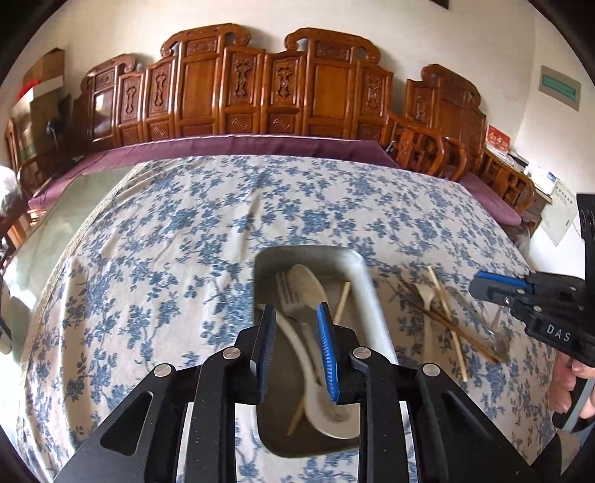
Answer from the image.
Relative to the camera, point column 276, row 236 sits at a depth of 35 cm.
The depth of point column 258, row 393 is 6 cm.
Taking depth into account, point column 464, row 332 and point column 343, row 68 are 127 cm apart.
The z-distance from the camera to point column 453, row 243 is 38 cm.
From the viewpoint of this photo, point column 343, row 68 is 90 cm away.
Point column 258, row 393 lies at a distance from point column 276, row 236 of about 29 cm.
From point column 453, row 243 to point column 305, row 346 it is 37 cm.
